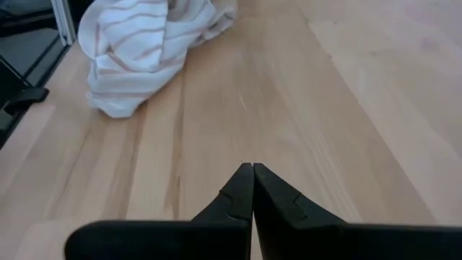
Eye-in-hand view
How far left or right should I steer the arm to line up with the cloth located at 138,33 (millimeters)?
Left: 134 mm
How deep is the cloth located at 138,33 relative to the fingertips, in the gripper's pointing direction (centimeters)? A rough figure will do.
Approximately 23 cm
